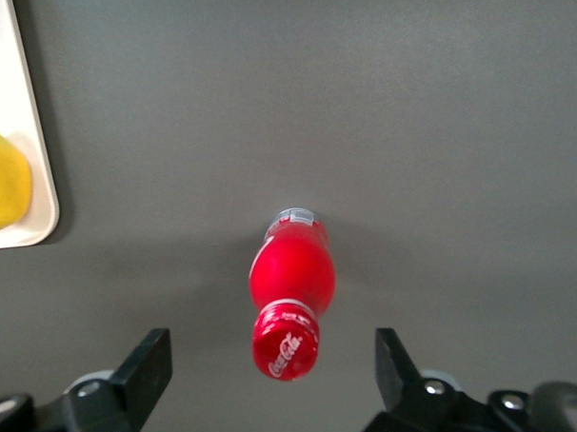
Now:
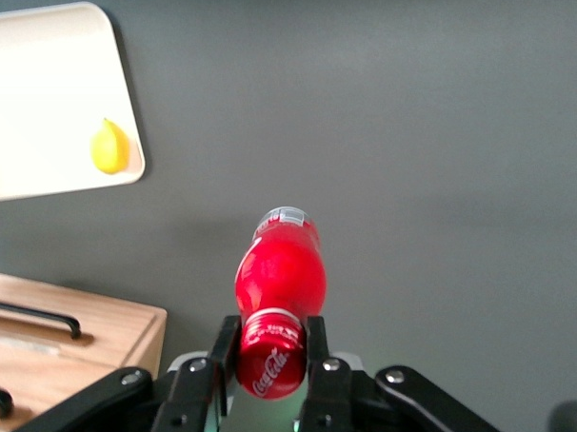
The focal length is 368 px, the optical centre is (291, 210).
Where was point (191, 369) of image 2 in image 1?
on the gripper
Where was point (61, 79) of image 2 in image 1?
out of view
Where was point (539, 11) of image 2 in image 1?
out of view
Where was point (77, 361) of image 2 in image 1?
out of view
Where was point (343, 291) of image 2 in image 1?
out of view
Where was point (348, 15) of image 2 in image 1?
out of view
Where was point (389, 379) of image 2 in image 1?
on the gripper
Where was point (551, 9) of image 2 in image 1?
out of view
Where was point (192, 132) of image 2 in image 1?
[146, 157]
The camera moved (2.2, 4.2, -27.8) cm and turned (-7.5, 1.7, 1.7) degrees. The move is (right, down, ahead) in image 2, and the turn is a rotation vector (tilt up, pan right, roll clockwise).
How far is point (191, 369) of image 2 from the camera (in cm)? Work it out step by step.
Match in image 1: it moves with the camera, so can't triangulate
Estimated depth ≈ 10.8 cm
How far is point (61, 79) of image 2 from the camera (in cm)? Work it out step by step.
Match in image 1: out of view, so can't triangulate
Estimated depth ≈ 55.0 cm
